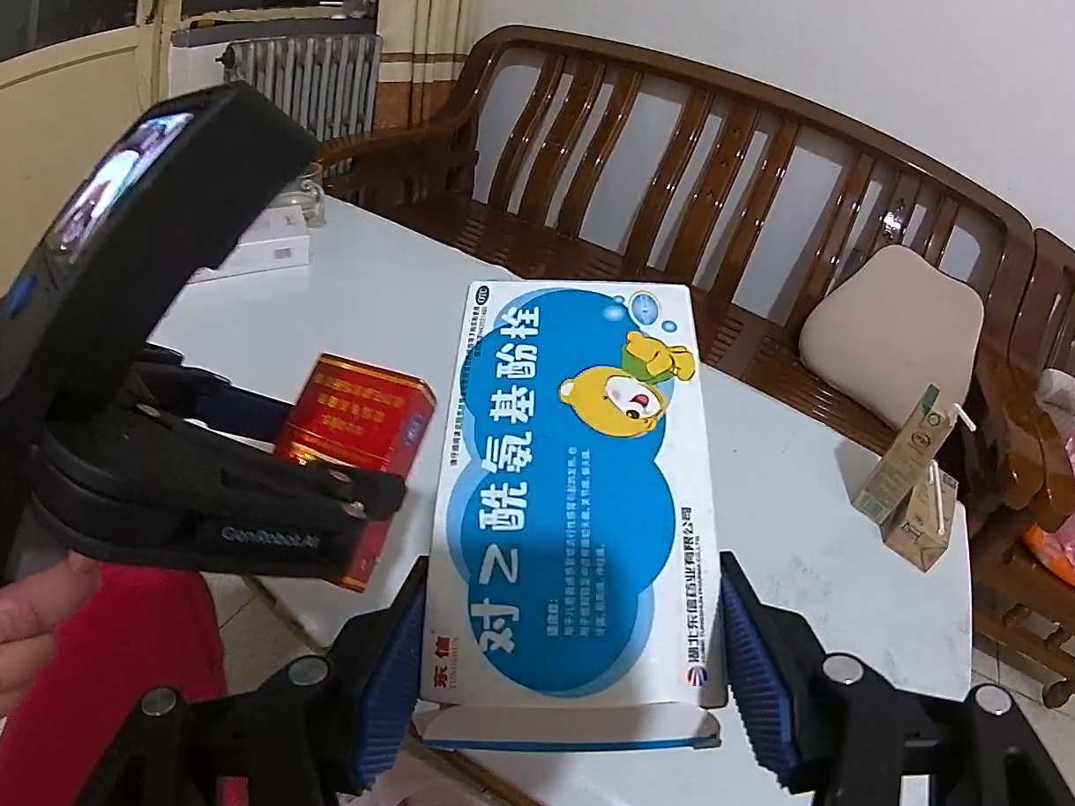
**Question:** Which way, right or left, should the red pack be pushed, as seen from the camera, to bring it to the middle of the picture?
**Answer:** right

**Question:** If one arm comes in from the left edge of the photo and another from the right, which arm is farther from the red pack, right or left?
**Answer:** right

